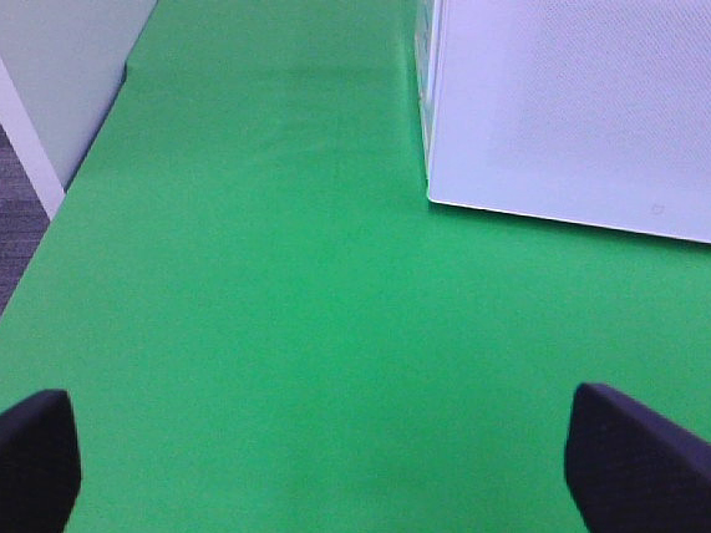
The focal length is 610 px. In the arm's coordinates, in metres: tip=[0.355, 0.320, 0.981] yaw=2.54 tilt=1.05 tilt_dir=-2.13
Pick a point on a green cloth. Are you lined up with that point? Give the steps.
Green cloth: at (254, 310)
Going straight down, the gripper lands: below the picture
Offset right in the picture ≈ -0.070 m
Offset up in the picture ≈ 0.226 m
Picture right, in the arm's axes = (cos(yaw), sin(yaw)) = (cos(2.54), sin(2.54)) = (-0.824, 0.566)
Picture up, in the arm's axes = (-sin(yaw), cos(yaw)) = (-0.566, -0.824)
Move = offset right × picture right + offset up × picture up = -0.070 × (-0.824, 0.566) + 0.226 × (-0.566, -0.824) = (-0.070, -0.226) m
New position = tip + move = (0.355, 0.320) + (-0.070, -0.226) = (0.285, 0.094) m
Length of the move = √((-0.070)² + (-0.226)²) = 0.237 m
Lined up (within 0.02 m)? 0.237 ≥ 0.02, so no
